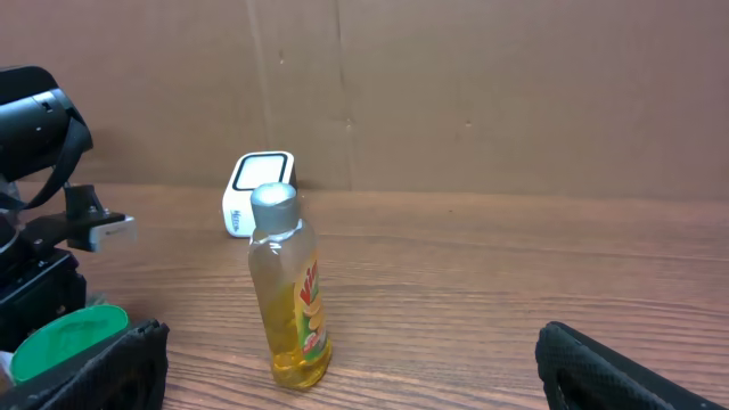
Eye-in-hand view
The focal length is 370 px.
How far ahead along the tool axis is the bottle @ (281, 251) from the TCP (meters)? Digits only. 0.141
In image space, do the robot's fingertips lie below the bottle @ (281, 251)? yes
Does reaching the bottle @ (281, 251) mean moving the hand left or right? left
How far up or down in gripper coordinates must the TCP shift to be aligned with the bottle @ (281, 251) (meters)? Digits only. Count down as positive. 0.062
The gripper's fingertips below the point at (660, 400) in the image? no
